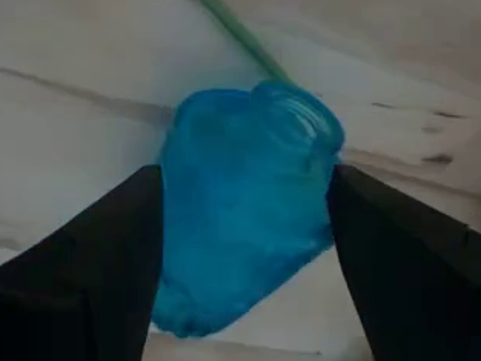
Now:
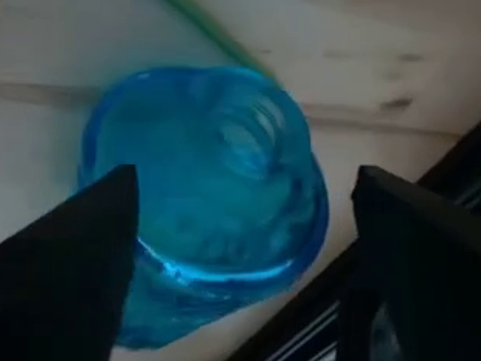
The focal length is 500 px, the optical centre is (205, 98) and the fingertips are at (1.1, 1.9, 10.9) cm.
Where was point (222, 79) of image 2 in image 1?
[269, 87]
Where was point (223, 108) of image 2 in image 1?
[271, 108]
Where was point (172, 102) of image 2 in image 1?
[233, 104]
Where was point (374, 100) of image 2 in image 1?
[416, 153]
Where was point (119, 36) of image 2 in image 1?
[196, 65]
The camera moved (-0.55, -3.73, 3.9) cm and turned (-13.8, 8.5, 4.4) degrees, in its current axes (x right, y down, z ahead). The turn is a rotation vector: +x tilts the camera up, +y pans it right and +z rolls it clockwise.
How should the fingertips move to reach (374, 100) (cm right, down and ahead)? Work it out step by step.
Same point in image 1: (416, 153)
Lens distortion: small
Corrected for the turn = (416, 153) rotated by (13.8, -8.5, -4.4) degrees = (333, 19)
Parallax in y = 19 - 100 = -81 px
Pixels from centre = 19 - 98 = -79 px
Depth = (focal length × move down - pixels from centre × move ahead) / parallax = (500 × (-3.73) - (-79) × 3.9) / (-81) = (-1865 - (-308.1)) / (-81) = -1556.9 / (-81) = 19.2 cm
Right of the camera = (x - centre x) × depth / focal length = (374 - 205) × 19.2 / 500 = 6.5 cm
Down from the camera = (y - centre y) × depth / focal length = (100 - 98) × 19.2 / 500 = 0.1 cm
Offset = (right, down, depth) - fingertips = (6.5, 0.1, 19.2) - (1.1, 1.9, 10.9) = (5.4, -1.8, 8.3) cm
Would the fingertips close on that exact spot? no
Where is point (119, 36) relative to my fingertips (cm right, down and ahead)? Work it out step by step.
Same point in image 1: (196, 65)
Lens distortion: small
Corrected for the turn = (196, 65) rotated by (13.8, -8.5, -4.4) degrees = (111, -58)
Parallax in y = -58 - 36 = -94 px
Pixels from centre = -58 - 98 = -156 px
Depth = (focal length × move down - pixels from centre × move ahead) / parallax = (500 × (-3.73) - (-156) × 3.9) / (-94) = (-1865 - (-608.4)) / (-94) = -1256.6 / (-94) = 13.4 cm
Right of the camera = (x - centre x) × depth / focal length = (119 - 205) × 13.4 / 500 = -2.3 cm
Down from the camera = (y - centre y) × depth / focal length = (36 - 98) × 13.4 / 500 = -1.7 cm
Offset = (right, down, depth) - fingertips = (-2.3, -1.7, 13.4) - (1.1, 1.9, 10.9) = (-3.4, -3.6, 2.5) cm
Would the fingertips close on that exact spot? no
